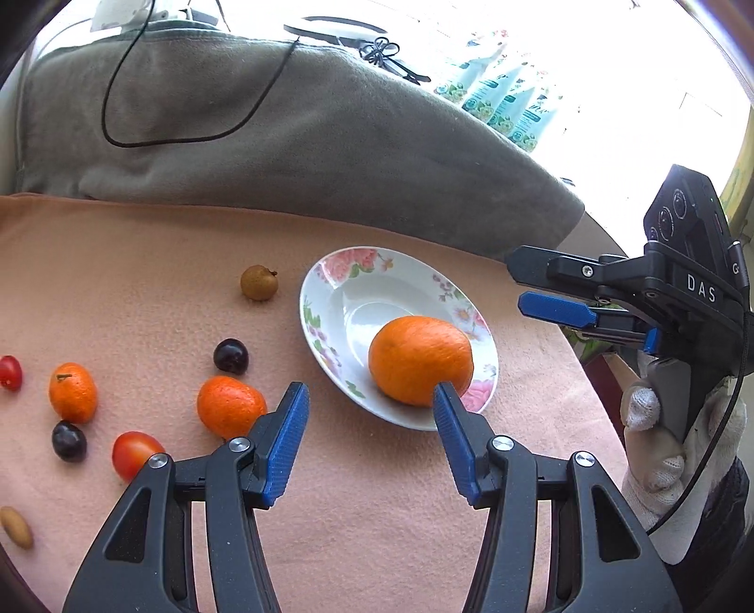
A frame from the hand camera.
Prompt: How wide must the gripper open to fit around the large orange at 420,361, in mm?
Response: Looks like 69 millimetres.

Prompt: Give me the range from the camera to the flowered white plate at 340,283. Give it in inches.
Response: The depth is 9.6 inches.

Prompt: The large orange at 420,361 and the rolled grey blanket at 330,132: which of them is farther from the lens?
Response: That would be the rolled grey blanket.

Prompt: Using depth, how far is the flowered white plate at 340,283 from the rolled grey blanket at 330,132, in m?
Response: Looks like 0.138 metres.

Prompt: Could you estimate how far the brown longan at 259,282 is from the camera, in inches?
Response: That's 8.2 inches.

